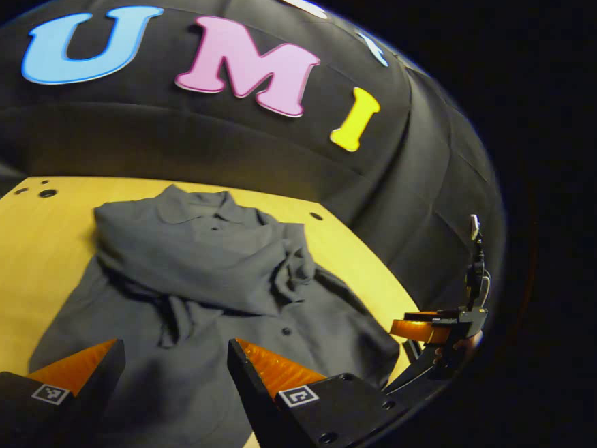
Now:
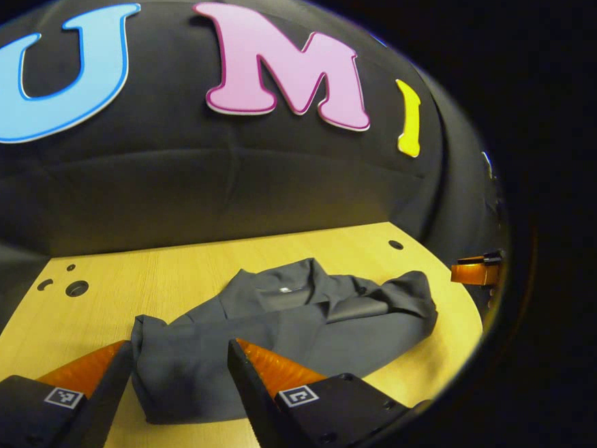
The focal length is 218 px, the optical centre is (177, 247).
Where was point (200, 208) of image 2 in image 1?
[154, 149]
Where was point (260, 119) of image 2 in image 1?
[210, 96]
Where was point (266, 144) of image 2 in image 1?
[210, 113]
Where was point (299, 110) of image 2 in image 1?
[240, 94]
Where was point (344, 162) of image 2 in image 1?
[274, 138]
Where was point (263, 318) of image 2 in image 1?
[180, 222]
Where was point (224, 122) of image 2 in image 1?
[183, 94]
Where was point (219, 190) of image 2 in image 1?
[170, 139]
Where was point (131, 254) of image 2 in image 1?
[94, 179]
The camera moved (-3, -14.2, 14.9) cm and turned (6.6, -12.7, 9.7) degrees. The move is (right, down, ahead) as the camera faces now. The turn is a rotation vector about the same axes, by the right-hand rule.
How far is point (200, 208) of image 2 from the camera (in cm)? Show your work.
Same point in image 1: (154, 149)
Lens distortion: too large to triangulate
Depth by eye ~ 41.7 cm
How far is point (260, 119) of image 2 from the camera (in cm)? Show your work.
Same point in image 1: (210, 96)
Lens distortion: too large to triangulate
Depth by eye ~ 28.0 cm
